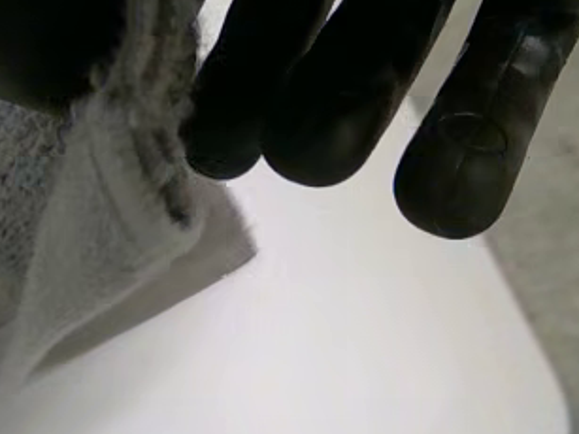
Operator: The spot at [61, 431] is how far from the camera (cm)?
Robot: 28.4 centimetres
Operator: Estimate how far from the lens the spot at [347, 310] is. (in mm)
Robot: 484 millimetres
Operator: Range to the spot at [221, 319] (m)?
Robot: 0.384 metres
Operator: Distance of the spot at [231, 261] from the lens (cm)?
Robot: 40.8 centimetres
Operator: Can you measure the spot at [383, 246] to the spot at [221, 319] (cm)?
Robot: 21.1 centimetres
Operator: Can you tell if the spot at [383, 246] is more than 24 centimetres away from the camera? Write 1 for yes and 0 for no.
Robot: 1
